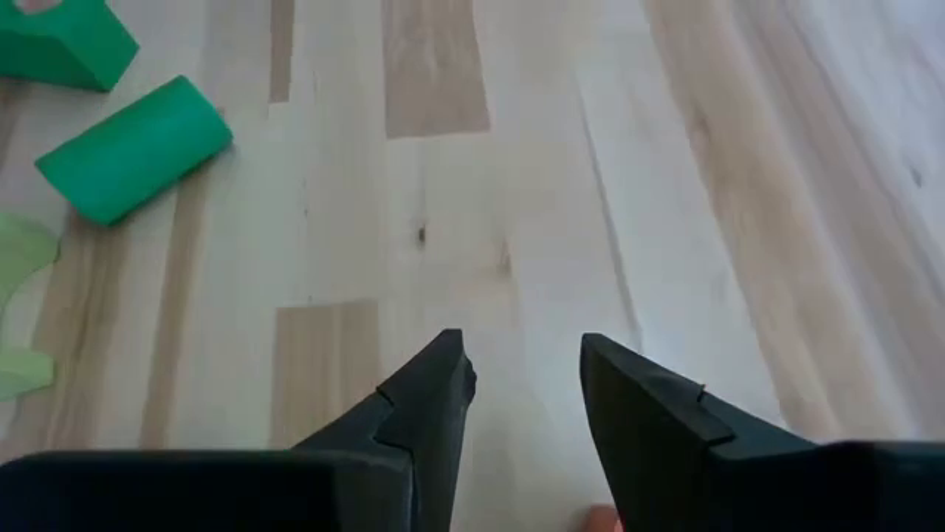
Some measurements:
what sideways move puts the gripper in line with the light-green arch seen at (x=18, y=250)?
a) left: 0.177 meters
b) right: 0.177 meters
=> a
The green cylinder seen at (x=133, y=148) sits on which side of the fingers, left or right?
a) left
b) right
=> a
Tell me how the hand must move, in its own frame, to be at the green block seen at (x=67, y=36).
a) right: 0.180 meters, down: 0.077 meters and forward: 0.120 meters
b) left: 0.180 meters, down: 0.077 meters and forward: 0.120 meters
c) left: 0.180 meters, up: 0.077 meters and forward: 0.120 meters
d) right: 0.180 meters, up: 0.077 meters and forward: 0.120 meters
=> c
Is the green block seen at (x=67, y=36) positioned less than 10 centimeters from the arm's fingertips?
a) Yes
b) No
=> b
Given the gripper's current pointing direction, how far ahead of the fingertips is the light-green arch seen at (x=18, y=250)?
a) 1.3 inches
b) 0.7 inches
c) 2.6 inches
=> c
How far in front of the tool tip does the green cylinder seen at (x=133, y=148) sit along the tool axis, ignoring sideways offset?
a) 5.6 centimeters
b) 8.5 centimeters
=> b
